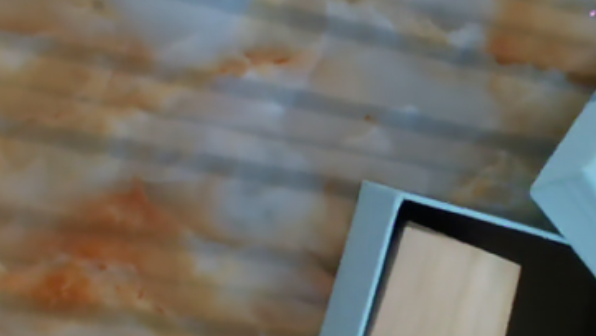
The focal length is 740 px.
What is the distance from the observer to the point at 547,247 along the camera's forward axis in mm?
343

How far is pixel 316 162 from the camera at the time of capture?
372 mm

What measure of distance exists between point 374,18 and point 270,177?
0.095 m

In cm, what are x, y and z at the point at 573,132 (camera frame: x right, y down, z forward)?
(12.4, -1.6, 32.6)

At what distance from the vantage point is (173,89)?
363 millimetres

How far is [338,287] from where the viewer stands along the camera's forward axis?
1.185ft

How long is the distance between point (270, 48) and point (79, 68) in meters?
0.089

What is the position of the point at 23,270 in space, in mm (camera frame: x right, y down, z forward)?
(-127, 48, 360)

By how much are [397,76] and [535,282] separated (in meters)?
0.123

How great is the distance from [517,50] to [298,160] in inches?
5.06

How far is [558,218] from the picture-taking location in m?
0.305

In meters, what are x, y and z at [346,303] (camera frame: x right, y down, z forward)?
(0.022, 0.062, 0.336)

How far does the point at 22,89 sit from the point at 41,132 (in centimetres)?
2.1

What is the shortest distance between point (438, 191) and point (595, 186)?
104 mm

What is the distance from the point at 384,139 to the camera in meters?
0.375

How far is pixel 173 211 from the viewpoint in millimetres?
366

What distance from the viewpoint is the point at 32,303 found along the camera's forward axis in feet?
1.187

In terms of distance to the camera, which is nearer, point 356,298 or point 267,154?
point 356,298

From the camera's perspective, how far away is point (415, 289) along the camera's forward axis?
1.032ft

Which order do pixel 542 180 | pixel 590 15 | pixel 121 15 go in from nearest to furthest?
1. pixel 542 180
2. pixel 121 15
3. pixel 590 15

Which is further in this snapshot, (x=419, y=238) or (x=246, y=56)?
(x=246, y=56)

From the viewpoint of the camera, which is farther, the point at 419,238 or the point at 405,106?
the point at 405,106

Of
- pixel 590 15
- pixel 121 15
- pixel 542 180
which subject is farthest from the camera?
pixel 590 15
